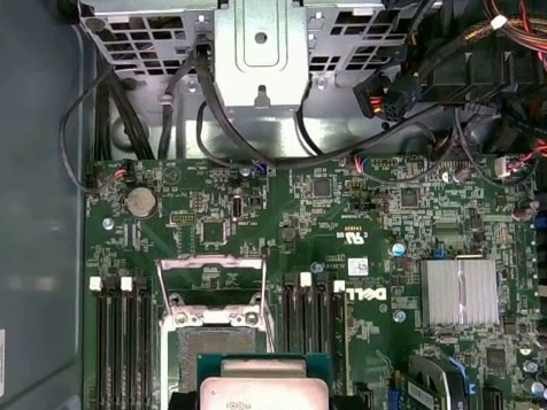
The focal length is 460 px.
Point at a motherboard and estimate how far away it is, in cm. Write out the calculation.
Position in the image: (406, 281)
Edge pixels: (84, 308), (542, 320)
Size in the image = √((542 − 84)² + (320 − 308)²) = 458 px
True size ≈ 30.6 cm
Depth = focal length × true size / size in the image = 460 × 30.6 / 458 = 30.7 cm
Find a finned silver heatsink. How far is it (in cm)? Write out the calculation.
Position in the image: (460, 287)
Edge pixels: (423, 293), (497, 291)
Size in the image = √((497 − 423)² + (293 − 291)²) = 74 px
True size ≈ 4.6 cm
Depth = focal length × true size / size in the image = 460 × 4.6 / 74 = 28.6 cm
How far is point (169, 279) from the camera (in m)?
0.31
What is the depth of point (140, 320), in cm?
30.5
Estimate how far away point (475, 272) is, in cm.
29.1
